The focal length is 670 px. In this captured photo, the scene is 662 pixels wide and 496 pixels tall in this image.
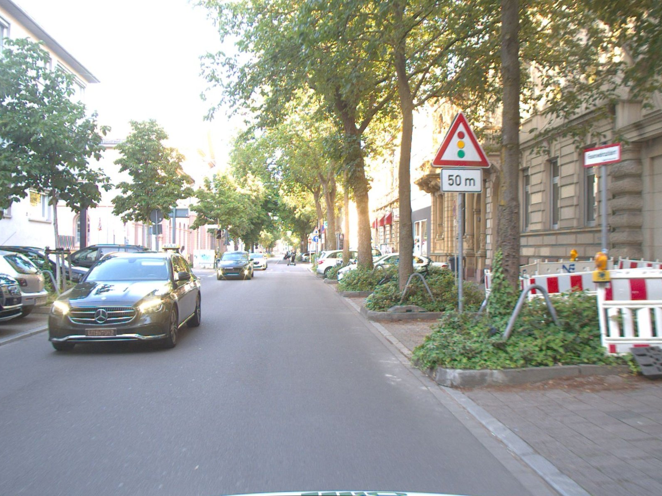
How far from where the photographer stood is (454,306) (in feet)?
50.5

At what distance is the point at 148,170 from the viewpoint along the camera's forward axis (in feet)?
93.7

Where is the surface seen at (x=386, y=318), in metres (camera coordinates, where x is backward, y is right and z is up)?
(-14.80, 1.23, -1.48)

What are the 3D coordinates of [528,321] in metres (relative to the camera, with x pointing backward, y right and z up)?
(-8.27, 2.43, -0.86)

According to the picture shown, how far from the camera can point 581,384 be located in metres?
7.40

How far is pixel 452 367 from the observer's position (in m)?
7.86

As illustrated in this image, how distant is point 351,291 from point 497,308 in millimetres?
13265

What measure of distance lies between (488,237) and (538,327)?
1960 cm

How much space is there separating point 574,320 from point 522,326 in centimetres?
68

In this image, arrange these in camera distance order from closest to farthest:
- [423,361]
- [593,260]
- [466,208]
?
1. [423,361]
2. [593,260]
3. [466,208]

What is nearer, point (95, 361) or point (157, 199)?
point (95, 361)

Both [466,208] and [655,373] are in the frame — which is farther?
[466,208]

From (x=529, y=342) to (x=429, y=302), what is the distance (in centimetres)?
756

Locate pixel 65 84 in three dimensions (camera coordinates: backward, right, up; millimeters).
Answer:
(-17215, -6914, 4047)

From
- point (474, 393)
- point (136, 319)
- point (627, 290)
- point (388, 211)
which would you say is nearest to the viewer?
point (474, 393)

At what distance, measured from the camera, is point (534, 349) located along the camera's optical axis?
786cm

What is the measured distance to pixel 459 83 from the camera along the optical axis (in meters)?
11.6

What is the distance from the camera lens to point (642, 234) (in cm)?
1622

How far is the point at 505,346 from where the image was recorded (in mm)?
7959

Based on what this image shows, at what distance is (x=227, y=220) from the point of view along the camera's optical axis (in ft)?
192

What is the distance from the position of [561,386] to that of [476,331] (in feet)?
4.71

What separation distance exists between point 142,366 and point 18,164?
9.15 meters

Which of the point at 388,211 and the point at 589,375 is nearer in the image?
the point at 589,375
